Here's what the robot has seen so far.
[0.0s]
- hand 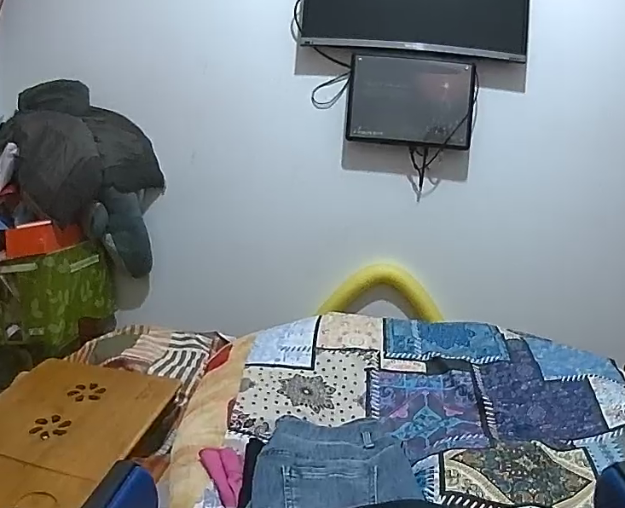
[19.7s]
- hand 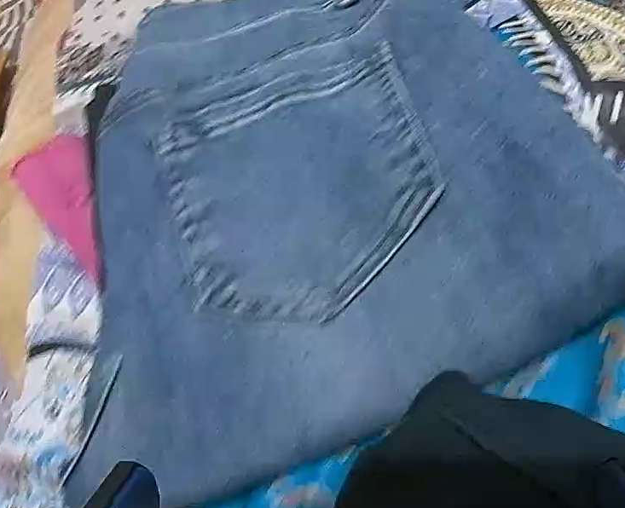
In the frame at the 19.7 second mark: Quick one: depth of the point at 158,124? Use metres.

Estimated at 0.25 metres.

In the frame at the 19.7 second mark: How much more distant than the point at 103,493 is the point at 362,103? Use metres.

Something like 0.12 metres.

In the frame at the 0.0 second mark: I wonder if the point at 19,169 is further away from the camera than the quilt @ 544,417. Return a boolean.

True

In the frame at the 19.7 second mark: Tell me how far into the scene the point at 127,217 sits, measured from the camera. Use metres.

Somewhere near 0.23 metres.

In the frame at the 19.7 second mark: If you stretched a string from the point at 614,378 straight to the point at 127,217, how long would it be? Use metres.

The distance is about 0.20 metres.

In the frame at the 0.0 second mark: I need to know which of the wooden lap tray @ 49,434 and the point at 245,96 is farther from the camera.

That's the point at 245,96.

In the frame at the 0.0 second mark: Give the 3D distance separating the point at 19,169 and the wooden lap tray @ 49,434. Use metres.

It's about 1.13 metres.

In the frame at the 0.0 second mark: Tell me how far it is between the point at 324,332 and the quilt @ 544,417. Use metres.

0.45 metres

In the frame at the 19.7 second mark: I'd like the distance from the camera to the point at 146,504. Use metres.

I'd estimate 0.10 metres.

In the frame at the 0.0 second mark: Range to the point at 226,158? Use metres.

The camera is 1.77 metres from the point at 226,158.

